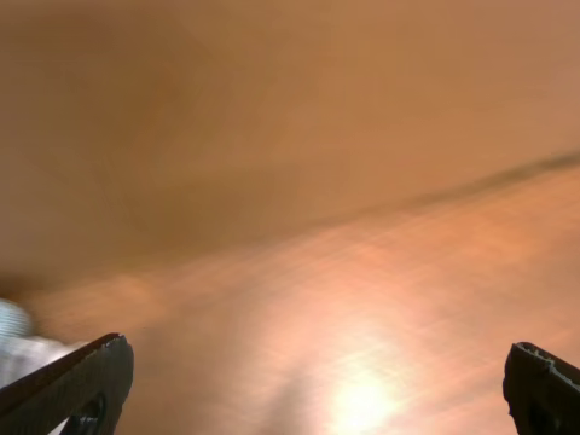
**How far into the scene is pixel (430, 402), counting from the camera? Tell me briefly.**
29.0 cm from the camera.

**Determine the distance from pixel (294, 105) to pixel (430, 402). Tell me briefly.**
Approximately 24.4 cm.

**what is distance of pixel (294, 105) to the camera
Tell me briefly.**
Depth: 18.7 cm.

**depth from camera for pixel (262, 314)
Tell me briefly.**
Estimated at 31.5 cm.

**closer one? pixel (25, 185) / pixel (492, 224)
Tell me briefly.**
Pixel (25, 185), it seems.

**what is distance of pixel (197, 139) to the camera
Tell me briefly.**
The depth is 19.0 cm.

